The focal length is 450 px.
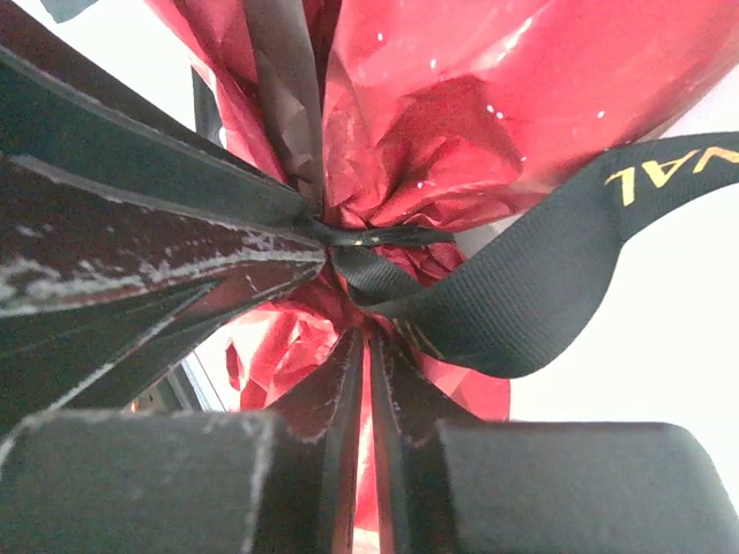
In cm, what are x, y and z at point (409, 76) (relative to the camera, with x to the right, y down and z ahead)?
(0.8, -4.0, 8.8)

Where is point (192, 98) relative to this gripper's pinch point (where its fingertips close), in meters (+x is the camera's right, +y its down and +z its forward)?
(-0.092, -0.113, 0.084)

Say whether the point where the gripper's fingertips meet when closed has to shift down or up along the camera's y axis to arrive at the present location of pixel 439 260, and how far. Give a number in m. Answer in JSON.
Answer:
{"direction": "up", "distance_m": 0.024}

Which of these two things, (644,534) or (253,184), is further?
(253,184)

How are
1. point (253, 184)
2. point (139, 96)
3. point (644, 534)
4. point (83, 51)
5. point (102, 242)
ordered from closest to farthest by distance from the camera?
point (644, 534), point (102, 242), point (139, 96), point (253, 184), point (83, 51)

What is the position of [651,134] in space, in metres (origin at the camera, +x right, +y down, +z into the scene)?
(0.062, -0.032, 0.097)

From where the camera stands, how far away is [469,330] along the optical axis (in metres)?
0.104

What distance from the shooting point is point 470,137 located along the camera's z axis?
97 mm

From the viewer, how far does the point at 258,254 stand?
0.104 metres

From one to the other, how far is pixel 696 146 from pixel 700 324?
0.044 meters

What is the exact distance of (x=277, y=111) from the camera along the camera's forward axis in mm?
137

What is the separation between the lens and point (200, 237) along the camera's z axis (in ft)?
0.275

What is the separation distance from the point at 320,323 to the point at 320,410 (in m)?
0.055

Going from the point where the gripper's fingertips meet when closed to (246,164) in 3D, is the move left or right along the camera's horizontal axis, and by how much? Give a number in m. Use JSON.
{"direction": "left", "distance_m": 0.029}

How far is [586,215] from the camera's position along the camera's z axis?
9.8cm

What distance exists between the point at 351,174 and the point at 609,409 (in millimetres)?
99

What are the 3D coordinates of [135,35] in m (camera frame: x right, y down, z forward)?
(-0.137, -0.144, 0.260)

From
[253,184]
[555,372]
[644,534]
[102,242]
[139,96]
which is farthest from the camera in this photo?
[555,372]

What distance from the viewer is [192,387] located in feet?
1.001

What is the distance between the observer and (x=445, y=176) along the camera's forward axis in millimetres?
105

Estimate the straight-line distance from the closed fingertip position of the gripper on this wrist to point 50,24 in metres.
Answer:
0.365

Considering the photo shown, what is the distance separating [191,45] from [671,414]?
172 millimetres

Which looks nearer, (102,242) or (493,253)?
(102,242)

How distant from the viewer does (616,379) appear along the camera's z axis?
0.127 m

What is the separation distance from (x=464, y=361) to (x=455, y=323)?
14 mm

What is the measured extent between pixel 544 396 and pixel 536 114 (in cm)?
9.0
